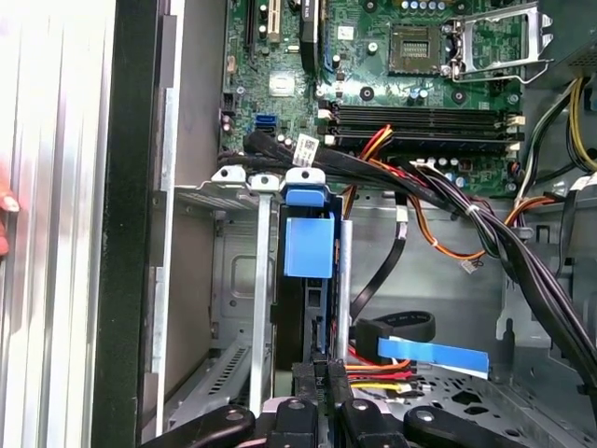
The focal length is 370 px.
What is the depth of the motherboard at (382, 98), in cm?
30.0
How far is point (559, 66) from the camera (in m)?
0.27
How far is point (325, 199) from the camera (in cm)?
16.7
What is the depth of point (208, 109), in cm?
27.4
